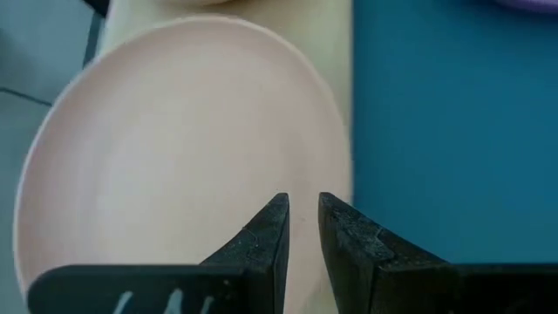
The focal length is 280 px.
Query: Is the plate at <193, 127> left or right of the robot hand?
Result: left
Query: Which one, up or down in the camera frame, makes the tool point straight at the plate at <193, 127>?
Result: up
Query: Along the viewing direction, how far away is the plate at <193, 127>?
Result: 18 cm
